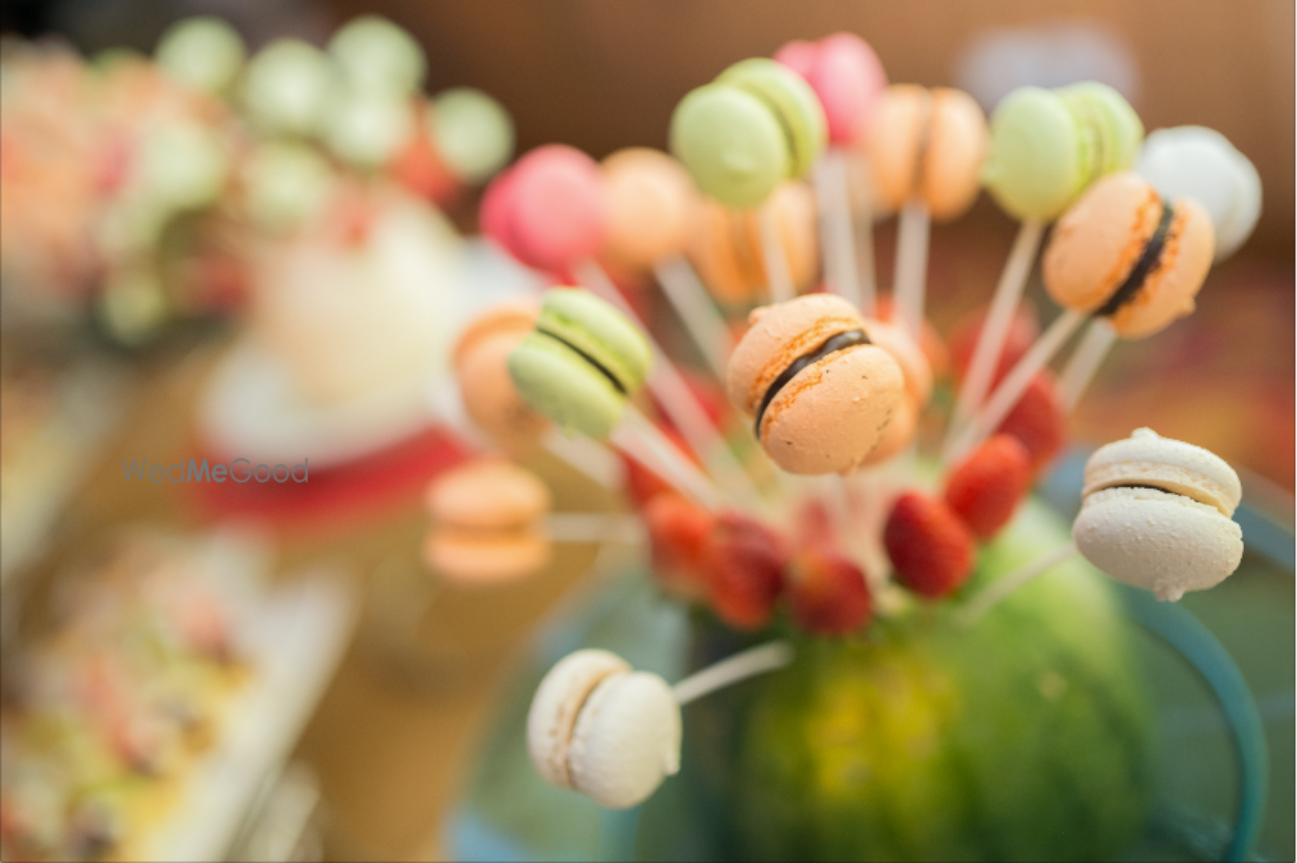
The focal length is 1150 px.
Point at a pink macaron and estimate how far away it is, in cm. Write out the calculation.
Position in the image: (547, 209)
Opposite edges: (501, 244), (597, 168)
Span in pixels = sqrt((597 - 501)^2 + (244 - 168)^2) = 122 px
Real span ≈ 3.9 cm
Distance from the camera = focal length * real span / span in pixels = 1150 * 3.9 / 122 = 36.8 cm
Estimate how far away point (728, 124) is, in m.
0.31
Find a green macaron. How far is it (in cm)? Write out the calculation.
Position in the image: (748, 131)
Opposite edges: (684, 165), (815, 95)
Span in pixels = sqrt((815 - 684)^2 + (165 - 95)^2) = 149 px
Real span ≈ 4.1 cm
Distance from the camera = focal length * real span / span in pixels = 1150 * 4.1 / 149 = 31.6 cm
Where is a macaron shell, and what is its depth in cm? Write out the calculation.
Position in the image: (1157, 541)
Opposite edges: (1075, 522), (1241, 559)
Span in pixels = sqrt((1241 - 1075)^2 + (559 - 522)^2) = 170 px
Real span ≈ 3.9 cm
Distance from the camera = focal length * real span / span in pixels = 1150 * 3.9 / 170 = 26.4 cm
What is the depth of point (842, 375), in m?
0.26
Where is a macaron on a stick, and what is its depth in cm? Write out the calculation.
Position in the image: (1042, 191)
Opposite edges: (947, 443), (1087, 81)
Span in pixels = sqrt((1087 - 947)^2 + (443 - 81)^2) = 388 px
Real span ≈ 10.6 cm
Distance from the camera = focal length * real span / span in pixels = 1150 * 10.6 / 388 = 31.4 cm
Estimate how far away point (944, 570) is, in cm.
31.3
